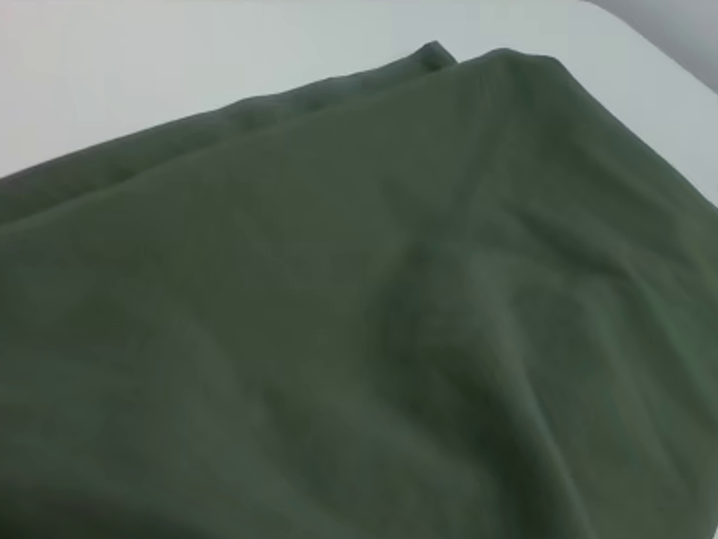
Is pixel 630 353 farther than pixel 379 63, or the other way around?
pixel 379 63

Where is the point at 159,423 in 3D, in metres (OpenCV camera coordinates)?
(-0.050, 0.038, 0.277)

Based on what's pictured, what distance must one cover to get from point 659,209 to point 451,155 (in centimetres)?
9.5

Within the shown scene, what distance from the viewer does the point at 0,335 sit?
0.27 m

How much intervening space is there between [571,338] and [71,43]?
22.2cm

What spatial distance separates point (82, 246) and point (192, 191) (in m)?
0.07

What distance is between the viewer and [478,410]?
362 mm

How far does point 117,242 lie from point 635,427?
19.8 centimetres

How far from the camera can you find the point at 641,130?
687 millimetres

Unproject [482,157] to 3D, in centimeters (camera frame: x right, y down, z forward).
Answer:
(5.5, -5.0, 50.9)

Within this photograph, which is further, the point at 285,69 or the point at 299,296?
the point at 285,69

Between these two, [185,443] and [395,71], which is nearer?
[185,443]

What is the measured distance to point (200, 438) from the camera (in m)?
0.28

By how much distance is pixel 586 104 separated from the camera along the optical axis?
541 millimetres

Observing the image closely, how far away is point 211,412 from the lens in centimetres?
29.7

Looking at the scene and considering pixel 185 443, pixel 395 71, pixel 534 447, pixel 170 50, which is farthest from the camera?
pixel 395 71

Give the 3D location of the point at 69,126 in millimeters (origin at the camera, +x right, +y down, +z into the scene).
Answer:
(-100, -49, 391)

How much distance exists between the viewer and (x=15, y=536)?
0.23 meters

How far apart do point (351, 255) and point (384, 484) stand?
0.11m

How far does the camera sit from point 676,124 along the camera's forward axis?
0.73 metres

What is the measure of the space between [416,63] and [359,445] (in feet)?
0.96

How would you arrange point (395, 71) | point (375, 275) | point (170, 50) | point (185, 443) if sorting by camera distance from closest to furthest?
point (185, 443) → point (375, 275) → point (170, 50) → point (395, 71)

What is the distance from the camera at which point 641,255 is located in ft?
1.56
